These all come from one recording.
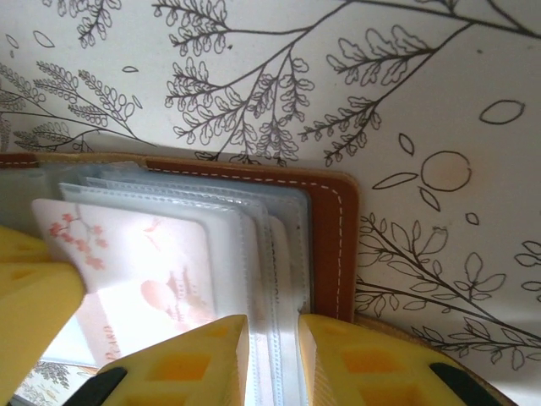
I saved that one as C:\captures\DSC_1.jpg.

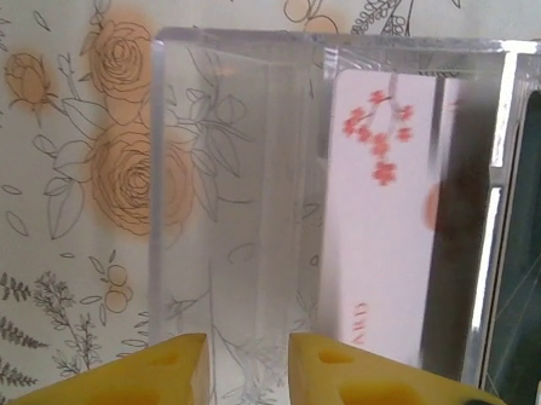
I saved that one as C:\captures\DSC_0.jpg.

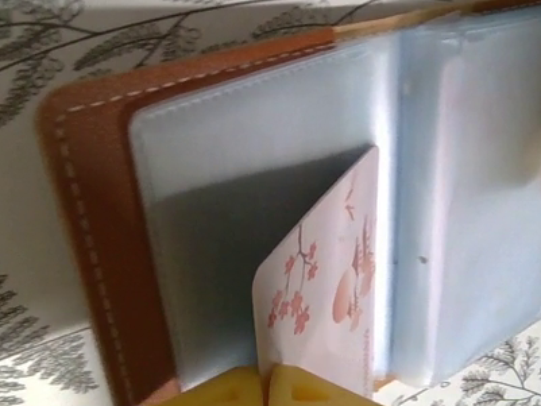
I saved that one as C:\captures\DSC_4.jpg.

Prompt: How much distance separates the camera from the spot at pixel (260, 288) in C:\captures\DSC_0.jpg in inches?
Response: 6.4

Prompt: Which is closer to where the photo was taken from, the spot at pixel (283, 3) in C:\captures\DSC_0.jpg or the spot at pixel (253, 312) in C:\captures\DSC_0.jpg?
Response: spot at pixel (283, 3) in C:\captures\DSC_0.jpg

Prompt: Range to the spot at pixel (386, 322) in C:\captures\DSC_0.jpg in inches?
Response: 4.3

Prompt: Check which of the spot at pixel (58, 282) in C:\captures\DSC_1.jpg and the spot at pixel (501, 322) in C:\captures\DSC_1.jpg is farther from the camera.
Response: spot at pixel (58, 282) in C:\captures\DSC_1.jpg

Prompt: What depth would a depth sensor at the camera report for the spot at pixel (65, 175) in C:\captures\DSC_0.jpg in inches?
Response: 6.7

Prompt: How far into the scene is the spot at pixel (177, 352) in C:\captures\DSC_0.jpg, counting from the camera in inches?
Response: 3.2

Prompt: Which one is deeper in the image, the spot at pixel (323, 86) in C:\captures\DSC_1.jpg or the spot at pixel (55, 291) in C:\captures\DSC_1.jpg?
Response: spot at pixel (55, 291) in C:\captures\DSC_1.jpg

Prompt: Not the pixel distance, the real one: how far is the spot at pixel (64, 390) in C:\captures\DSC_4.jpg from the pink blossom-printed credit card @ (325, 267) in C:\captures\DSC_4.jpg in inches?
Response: 2.4

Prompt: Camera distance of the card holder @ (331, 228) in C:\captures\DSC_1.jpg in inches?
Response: 3.1

